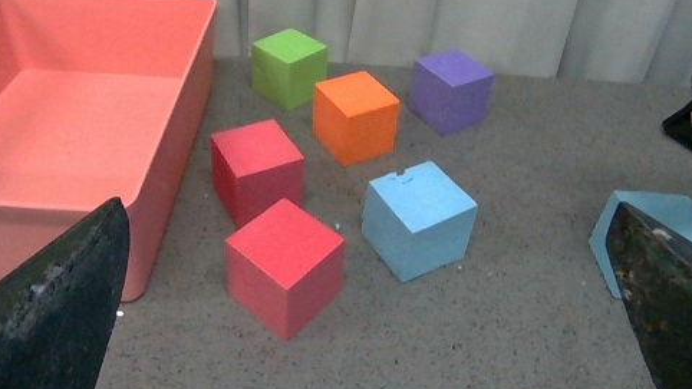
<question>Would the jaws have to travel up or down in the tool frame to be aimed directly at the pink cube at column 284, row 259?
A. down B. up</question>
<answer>A</answer>
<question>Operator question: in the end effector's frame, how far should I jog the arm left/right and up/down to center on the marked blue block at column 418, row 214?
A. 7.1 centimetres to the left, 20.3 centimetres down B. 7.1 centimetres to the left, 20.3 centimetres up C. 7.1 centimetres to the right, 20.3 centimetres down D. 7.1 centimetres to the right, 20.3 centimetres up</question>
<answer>C</answer>
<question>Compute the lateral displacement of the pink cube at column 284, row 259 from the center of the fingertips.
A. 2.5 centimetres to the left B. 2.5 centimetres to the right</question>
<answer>A</answer>
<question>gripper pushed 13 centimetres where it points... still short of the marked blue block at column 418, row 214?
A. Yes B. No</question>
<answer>A</answer>
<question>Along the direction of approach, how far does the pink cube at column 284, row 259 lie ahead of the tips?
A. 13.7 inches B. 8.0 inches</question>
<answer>B</answer>
